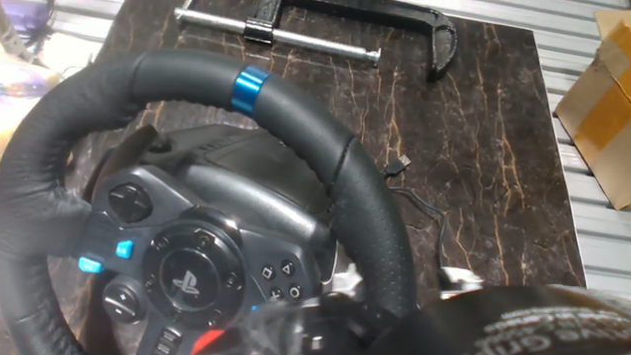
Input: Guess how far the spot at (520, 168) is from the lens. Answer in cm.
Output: 57.8 centimetres.
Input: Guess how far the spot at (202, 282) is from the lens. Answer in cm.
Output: 27.9 centimetres.
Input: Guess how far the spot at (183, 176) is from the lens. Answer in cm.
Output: 33.4 centimetres.
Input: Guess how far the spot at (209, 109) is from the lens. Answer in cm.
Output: 56.9 centimetres.
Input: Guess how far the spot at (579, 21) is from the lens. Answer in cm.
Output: 75.8 centimetres.
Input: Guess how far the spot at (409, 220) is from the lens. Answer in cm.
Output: 51.6 centimetres.
